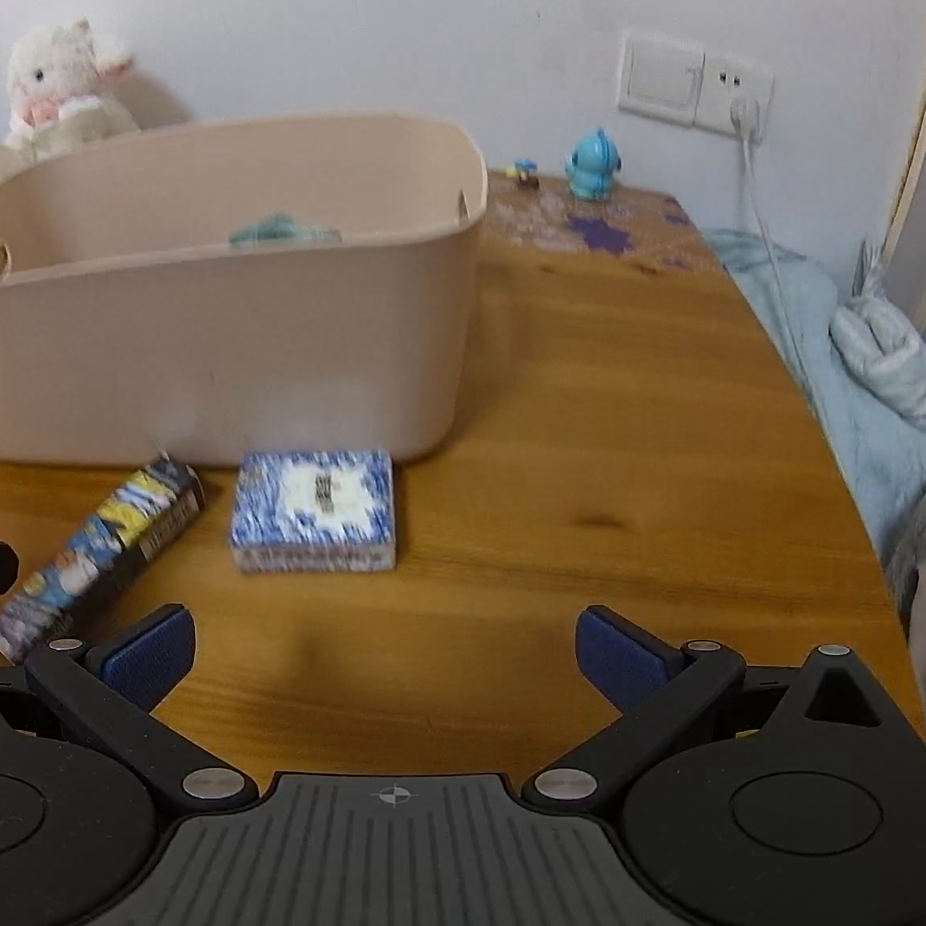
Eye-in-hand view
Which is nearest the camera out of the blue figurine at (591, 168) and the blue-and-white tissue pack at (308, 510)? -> blue-and-white tissue pack
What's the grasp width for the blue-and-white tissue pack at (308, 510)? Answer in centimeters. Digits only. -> 6.3
